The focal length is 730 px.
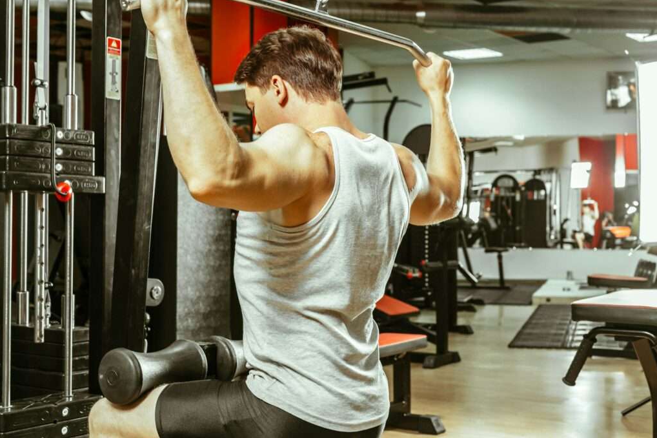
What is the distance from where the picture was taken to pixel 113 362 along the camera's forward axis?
4.55 ft

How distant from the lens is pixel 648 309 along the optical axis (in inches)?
91.9

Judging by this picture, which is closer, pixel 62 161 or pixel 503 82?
pixel 62 161

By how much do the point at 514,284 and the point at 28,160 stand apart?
959cm

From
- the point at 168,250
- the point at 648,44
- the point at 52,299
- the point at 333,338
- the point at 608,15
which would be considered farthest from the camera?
the point at 648,44

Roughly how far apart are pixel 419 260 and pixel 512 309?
147 centimetres

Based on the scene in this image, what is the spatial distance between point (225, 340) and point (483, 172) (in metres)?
9.88

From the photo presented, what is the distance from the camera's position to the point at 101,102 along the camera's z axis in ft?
7.52

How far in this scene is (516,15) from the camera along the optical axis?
7573mm

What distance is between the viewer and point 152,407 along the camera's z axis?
1.36 metres

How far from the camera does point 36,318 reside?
227cm

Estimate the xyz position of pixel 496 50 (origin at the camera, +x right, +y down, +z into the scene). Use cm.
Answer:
(238, -239, 1038)

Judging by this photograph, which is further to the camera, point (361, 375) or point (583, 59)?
point (583, 59)

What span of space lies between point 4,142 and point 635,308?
1.98 metres

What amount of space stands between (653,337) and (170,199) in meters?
1.85

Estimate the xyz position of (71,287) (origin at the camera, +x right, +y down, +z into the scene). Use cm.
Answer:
(-80, 21, 228)

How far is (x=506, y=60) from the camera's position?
1110 cm

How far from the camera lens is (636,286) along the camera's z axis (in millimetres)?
5346

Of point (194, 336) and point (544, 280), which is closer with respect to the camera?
point (194, 336)

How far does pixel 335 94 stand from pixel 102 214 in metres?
1.16

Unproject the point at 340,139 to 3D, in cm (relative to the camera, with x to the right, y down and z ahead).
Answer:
(2, -14, 128)

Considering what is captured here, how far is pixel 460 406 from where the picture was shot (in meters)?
3.85

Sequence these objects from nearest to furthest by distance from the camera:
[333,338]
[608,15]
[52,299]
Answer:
[333,338] < [52,299] < [608,15]
